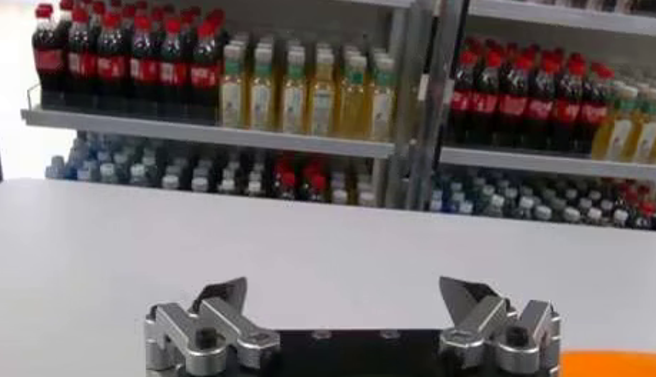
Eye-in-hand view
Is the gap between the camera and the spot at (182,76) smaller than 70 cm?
No
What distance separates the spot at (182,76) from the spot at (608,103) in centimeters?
105.8
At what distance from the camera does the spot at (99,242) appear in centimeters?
49.6
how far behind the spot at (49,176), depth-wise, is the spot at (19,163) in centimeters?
63.1
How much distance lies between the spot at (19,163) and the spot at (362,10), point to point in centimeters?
142.5
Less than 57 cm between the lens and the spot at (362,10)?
No
